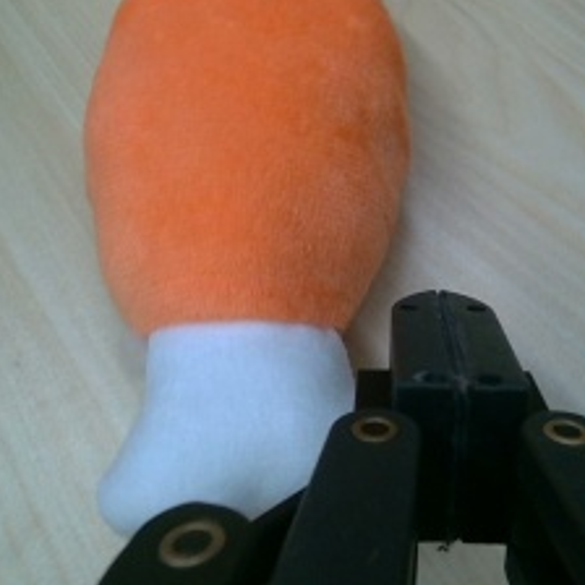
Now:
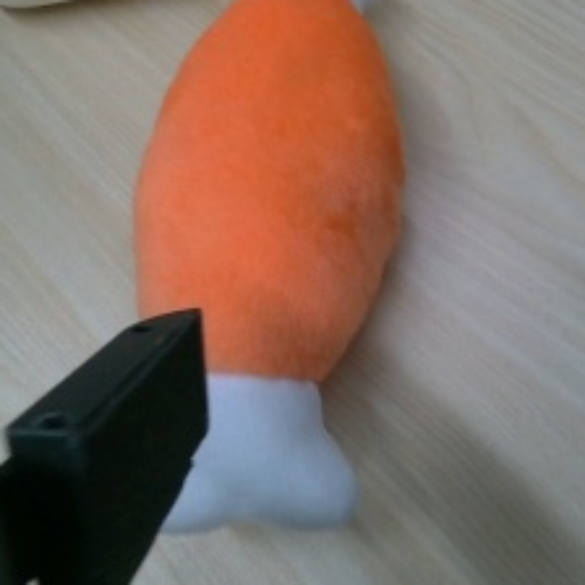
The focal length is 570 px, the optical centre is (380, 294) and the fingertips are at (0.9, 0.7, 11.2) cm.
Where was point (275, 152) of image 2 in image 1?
[266, 51]
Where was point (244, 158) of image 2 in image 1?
[227, 59]
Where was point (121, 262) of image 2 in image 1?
[74, 203]
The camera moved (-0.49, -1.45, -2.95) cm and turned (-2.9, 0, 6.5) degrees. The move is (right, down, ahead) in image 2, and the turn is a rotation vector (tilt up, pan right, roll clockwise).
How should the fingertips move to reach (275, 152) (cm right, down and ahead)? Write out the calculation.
Same point in image 1: (266, 51)
Lens distortion: small
With the camera's turn undone = (266, 51) rotated by (2.9, 0, -6.5) degrees = (234, 31)
Disparity in y = 31 - 152 = -121 px
Pixels from centre = 31 - 294 = -263 px
Depth = (focal length * move down - pixels from centre * move ahead) / disparity = (570 * (-1.45) - (-263) * (-2.95)) / (-121) = (-826.5 - 775.85) / (-121) = -1602.35 / (-121) = 13.2 cm
Right of the camera = (x - centre x) * depth / focal length = (275 - 380) * 13.2 / 570 = -2.4 cm
Down from the camera = (y - centre y) * depth / focal length = (152 - 294) * 13.2 / 570 = -3.3 cm
From the fingertips = (right, down, depth) - fingertips = (-2.4, -3.3, 13.2) - (0.9, 0.7, 11.2) = (-3.3, -4.0, 2.0) cm
Between the fingers? no
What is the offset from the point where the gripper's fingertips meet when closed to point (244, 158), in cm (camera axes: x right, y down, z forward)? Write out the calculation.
Same point in image 1: (227, 59)
Lens distortion: small
With the camera's turn undone = (227, 59) rotated by (2.9, 0, -6.5) degrees = (196, 44)
Disparity in y = 44 - 158 = -114 px
Pixels from centre = 44 - 294 = -250 px
Depth = (focal length * move down - pixels from centre * move ahead) / disparity = (570 * (-1.45) - (-250) * (-2.95)) / (-114) = (-826.5 - 737.5) / (-114) = -1564 / (-114) = 13.7 cm
Right of the camera = (x - centre x) * depth / focal length = (244 - 380) * 13.7 / 570 = -3.3 cm
Down from the camera = (y - centre y) * depth / focal length = (158 - 294) * 13.7 / 570 = -3.3 cm
From the fingertips = (right, down, depth) - fingertips = (-3.3, -3.3, 13.7) - (0.9, 0.7, 11.2) = (-4.2, -4.0, 2.5) cm
Between the fingers? no
